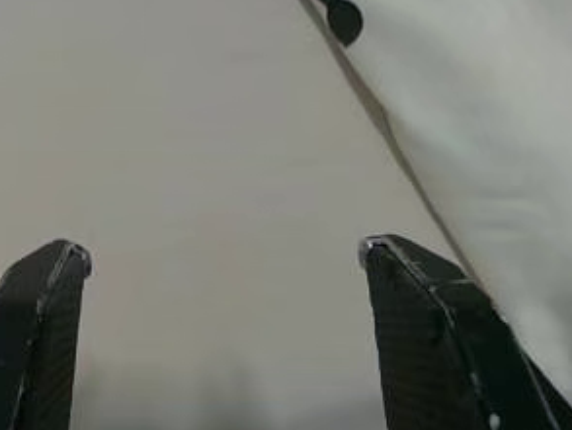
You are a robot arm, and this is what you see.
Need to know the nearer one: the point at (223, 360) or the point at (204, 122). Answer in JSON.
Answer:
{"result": "point at (223, 360)"}
